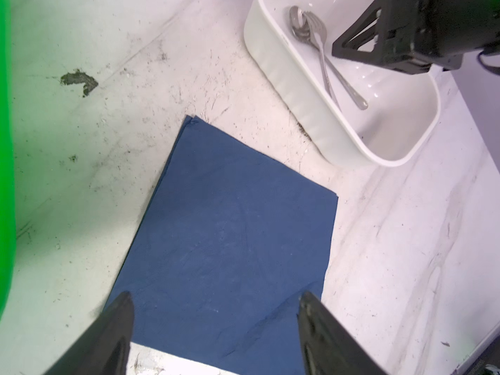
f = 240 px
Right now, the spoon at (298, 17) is 14.4 in from the gripper tips.
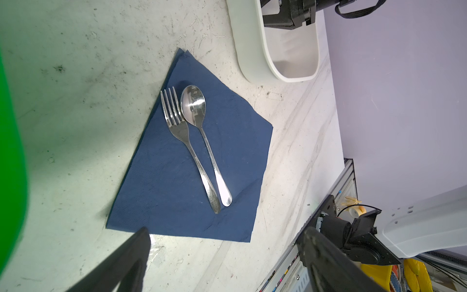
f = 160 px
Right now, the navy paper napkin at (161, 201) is 4.8 in from the gripper tips.
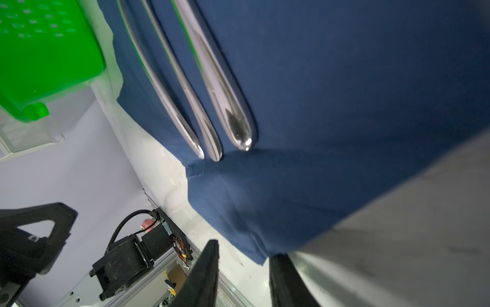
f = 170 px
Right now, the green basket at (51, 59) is 10.0 in from the gripper tips.
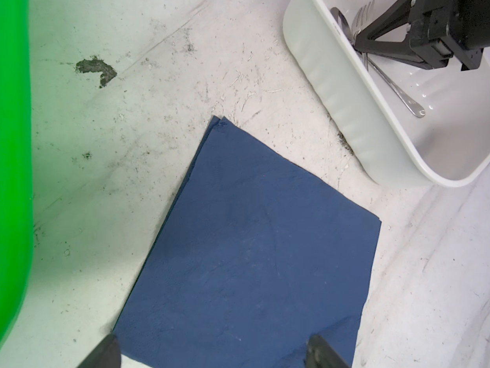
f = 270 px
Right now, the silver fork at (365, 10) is 15.8 in from the gripper tips.
